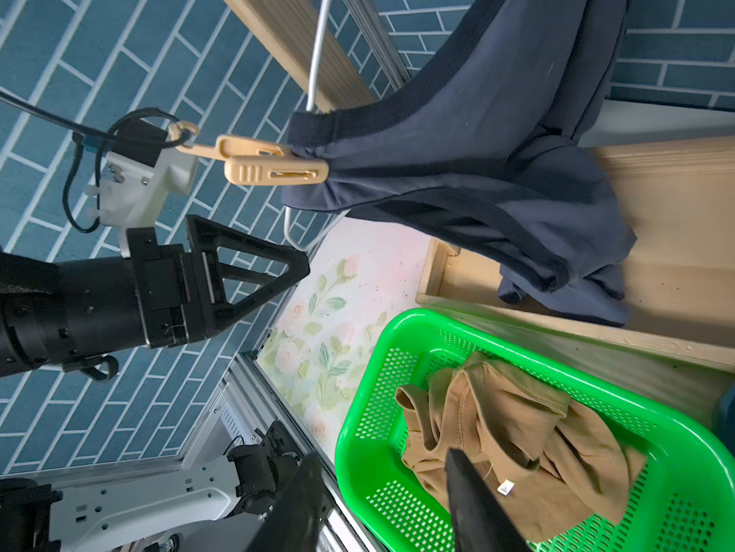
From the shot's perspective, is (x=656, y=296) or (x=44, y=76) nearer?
(x=656, y=296)

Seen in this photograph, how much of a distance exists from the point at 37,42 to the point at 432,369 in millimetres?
638

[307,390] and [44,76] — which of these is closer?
[44,76]

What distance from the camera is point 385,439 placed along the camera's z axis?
0.481m

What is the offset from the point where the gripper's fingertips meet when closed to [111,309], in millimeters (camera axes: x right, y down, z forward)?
(-156, -34, 96)

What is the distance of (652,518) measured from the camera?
0.313 meters

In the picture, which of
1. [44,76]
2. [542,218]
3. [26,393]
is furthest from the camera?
[26,393]

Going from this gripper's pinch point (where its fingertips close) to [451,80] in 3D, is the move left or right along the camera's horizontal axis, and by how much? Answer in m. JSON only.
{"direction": "right", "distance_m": 0.051}

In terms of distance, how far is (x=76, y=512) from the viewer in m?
0.305

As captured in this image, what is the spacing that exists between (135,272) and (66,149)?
39.7cm

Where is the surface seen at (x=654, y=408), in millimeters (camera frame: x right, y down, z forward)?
(266, 114, 276)

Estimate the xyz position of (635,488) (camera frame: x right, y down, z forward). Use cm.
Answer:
(30.0, 22.2, 33.1)

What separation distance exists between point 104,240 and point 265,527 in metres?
0.588

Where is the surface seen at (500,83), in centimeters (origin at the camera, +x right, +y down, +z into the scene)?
(9.6, -12.8, 22.3)

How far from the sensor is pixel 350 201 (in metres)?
0.218

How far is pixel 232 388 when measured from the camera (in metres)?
0.727

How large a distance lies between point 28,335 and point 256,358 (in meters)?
0.557

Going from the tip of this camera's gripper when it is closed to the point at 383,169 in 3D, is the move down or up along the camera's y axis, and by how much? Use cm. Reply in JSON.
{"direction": "up", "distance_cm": 12.4}

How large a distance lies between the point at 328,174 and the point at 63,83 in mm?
440

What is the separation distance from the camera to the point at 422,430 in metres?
0.378

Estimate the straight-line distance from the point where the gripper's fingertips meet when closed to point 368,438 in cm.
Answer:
40.3

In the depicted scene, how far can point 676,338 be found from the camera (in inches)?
13.60

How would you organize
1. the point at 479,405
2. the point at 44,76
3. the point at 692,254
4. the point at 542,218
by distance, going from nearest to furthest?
1. the point at 542,218
2. the point at 479,405
3. the point at 692,254
4. the point at 44,76

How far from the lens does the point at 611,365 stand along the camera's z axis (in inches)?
14.66

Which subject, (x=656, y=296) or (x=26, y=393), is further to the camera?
(x=26, y=393)

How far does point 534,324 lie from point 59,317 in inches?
17.69

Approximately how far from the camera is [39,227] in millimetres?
443
